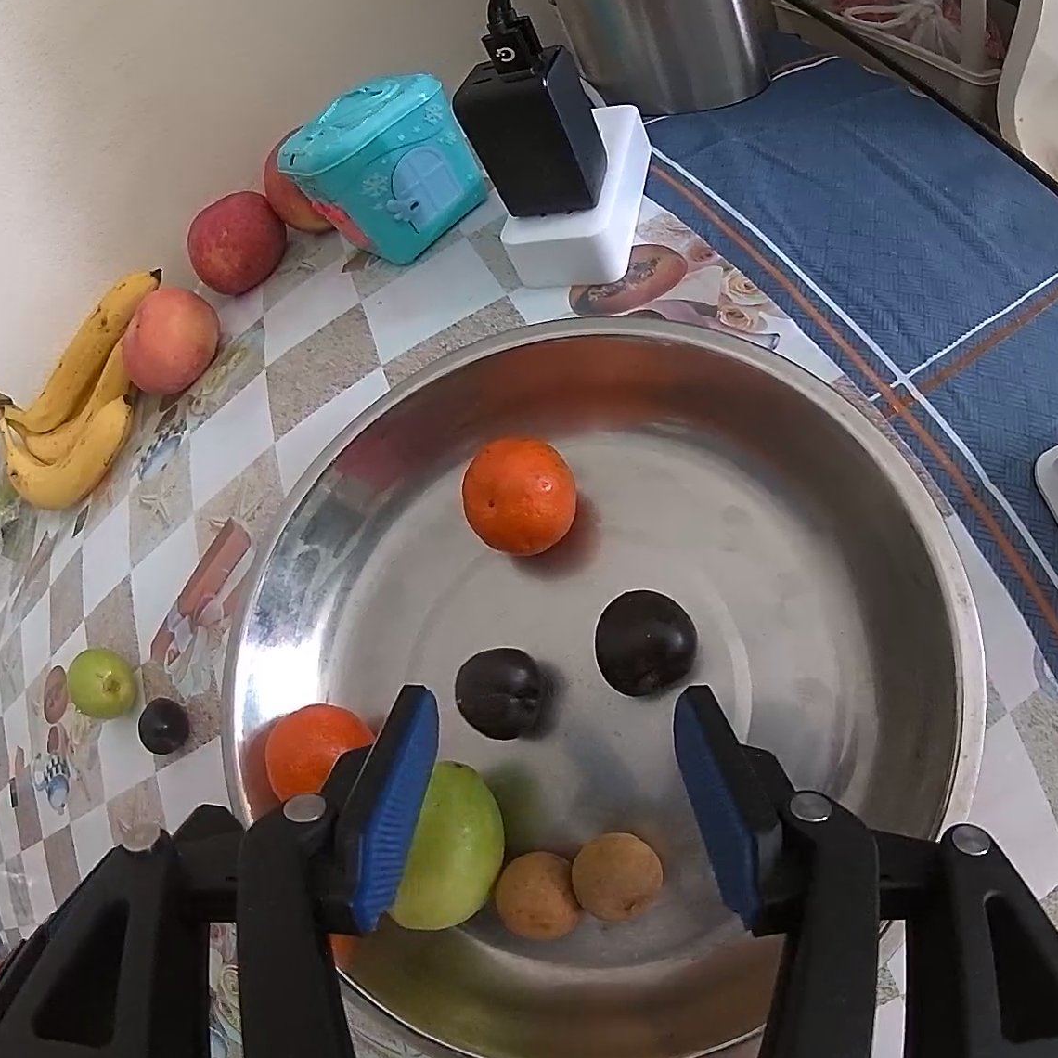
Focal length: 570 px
Operator: Setting something down next to the dark fruit located at x=644, y=634 but not between the dark fruit located at x=644, y=634 and the green apple located at x=102, y=684, which side of the dark fruit located at x=644, y=634 should it go, left or right?
a: right
b: left
Robot: a
Operator: To look directly at the metal bowl located at x=737, y=491, should a person facing the camera head-on turn right or left?
a: right
b: left
Robot: b
Operator: To help a person at the camera spot the dark fruit located at x=644, y=634, should I tell them it's right or left of the green apple located at x=102, y=684?
a: left
b: right
Robot: b
